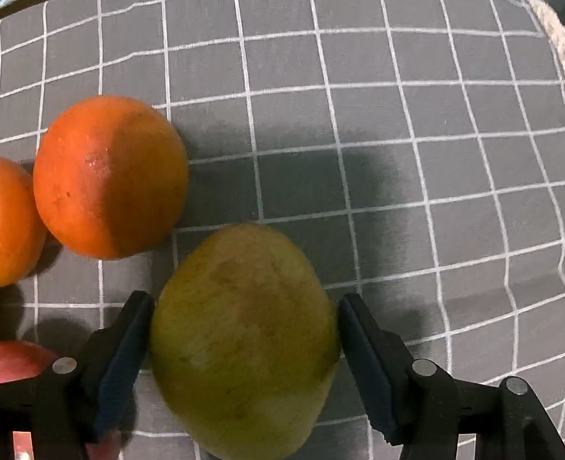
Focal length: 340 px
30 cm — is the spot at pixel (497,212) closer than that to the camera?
yes
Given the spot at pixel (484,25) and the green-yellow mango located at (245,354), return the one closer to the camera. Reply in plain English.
It's the green-yellow mango located at (245,354).
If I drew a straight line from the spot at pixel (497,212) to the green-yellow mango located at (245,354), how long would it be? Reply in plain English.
roughly 14.4 cm
